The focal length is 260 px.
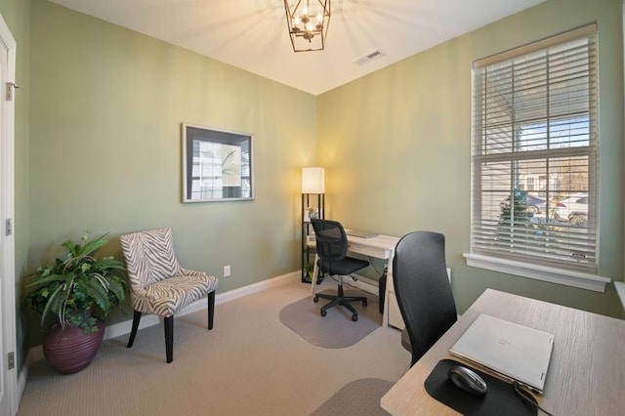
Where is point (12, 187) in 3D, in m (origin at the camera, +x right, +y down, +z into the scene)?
(-1.72, -0.12, 1.49)

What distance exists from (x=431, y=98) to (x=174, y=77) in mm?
2600

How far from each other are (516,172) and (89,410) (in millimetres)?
3449

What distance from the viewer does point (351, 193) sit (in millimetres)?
3527

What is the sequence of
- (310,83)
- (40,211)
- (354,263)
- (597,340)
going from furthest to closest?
(310,83) > (354,263) > (40,211) > (597,340)

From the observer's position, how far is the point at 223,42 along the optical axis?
2.54 metres

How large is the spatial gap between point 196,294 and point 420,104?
283 cm

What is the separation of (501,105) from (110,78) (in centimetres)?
340

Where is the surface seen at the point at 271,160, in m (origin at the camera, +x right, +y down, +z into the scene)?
(-0.53, -0.62, 3.44)

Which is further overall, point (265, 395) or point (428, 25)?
point (428, 25)

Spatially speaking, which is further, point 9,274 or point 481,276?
point 481,276

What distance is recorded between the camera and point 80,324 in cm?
179

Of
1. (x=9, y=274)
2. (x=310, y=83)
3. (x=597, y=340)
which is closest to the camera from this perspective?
(x=597, y=340)

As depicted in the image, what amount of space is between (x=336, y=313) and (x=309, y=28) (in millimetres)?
2620

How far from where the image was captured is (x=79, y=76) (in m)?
2.13

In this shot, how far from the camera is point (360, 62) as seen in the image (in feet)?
9.65

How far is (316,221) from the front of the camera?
2762 mm

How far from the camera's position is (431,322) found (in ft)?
3.58

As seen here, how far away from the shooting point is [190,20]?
7.25 ft

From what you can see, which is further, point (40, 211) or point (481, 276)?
point (481, 276)

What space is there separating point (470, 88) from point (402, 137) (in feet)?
2.42

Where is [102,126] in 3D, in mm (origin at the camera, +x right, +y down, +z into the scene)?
(-1804, -699, 2236)

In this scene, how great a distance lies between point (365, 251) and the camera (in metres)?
2.77
